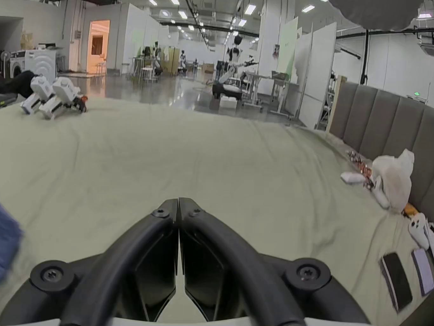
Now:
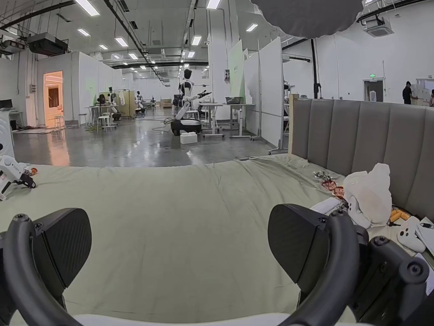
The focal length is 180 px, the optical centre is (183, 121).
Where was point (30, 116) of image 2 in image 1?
[72, 60]
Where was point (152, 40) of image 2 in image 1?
[204, 2]
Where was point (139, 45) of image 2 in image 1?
[191, 5]
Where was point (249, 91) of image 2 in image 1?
[296, 70]
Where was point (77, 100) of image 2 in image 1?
[121, 50]
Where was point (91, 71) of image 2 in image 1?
[139, 23]
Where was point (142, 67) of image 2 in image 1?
[190, 27]
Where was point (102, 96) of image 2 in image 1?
[148, 48]
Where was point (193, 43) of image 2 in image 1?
[246, 12]
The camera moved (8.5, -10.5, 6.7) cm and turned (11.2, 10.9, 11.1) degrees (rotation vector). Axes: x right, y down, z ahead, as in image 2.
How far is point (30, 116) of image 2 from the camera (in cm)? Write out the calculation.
In image 1: (72, 60)
Lens distortion: too large to triangulate
Estimated depth ≈ 548.8 cm
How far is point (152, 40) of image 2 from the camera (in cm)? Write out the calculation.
In image 1: (204, 2)
Lens distortion: too large to triangulate
Estimated depth ≈ 773.3 cm
